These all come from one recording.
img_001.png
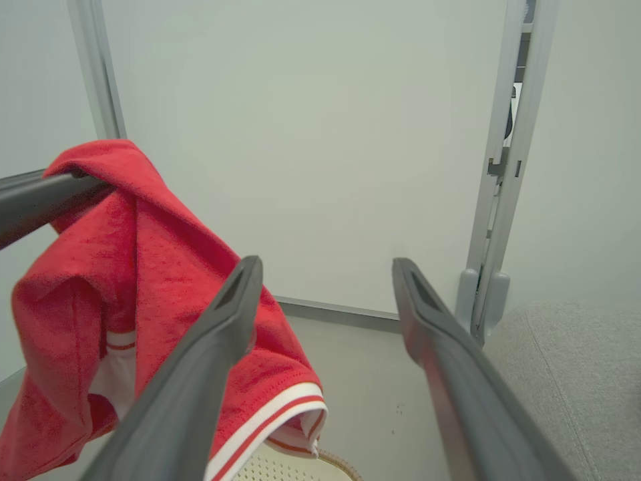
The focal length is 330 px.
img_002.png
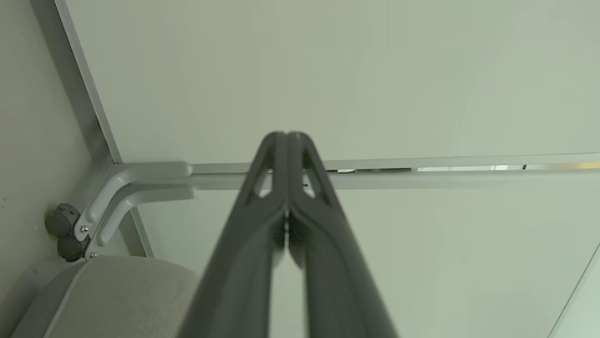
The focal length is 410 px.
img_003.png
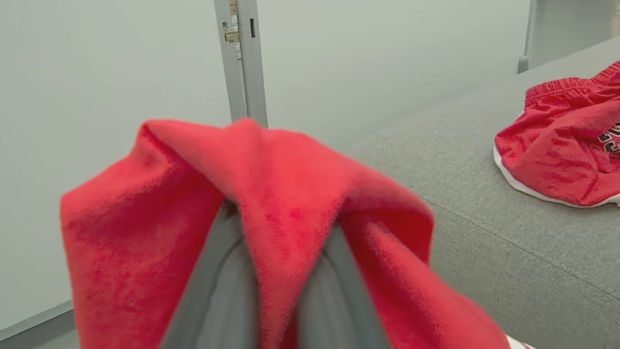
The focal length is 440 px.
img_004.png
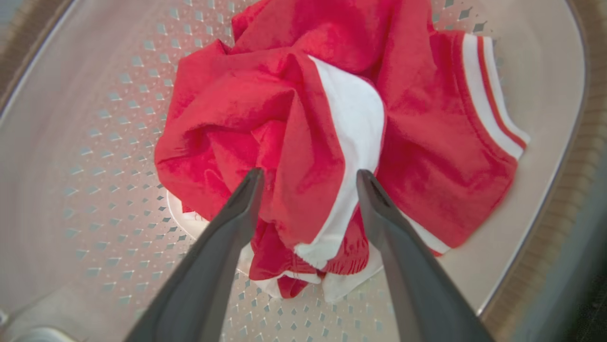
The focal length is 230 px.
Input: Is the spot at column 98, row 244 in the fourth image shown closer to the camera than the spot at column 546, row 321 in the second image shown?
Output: yes
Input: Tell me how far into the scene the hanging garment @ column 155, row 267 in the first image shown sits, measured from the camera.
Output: approximately 17.0 cm
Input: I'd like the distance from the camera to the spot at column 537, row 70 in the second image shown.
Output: approximately 75.4 cm
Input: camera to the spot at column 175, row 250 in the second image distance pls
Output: approximately 108.9 cm
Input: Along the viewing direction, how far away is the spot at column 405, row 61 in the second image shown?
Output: approximately 74.9 cm
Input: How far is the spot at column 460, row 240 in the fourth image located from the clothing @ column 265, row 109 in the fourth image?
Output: approximately 13.2 cm
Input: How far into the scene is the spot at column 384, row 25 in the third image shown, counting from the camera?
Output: approximately 97.0 cm
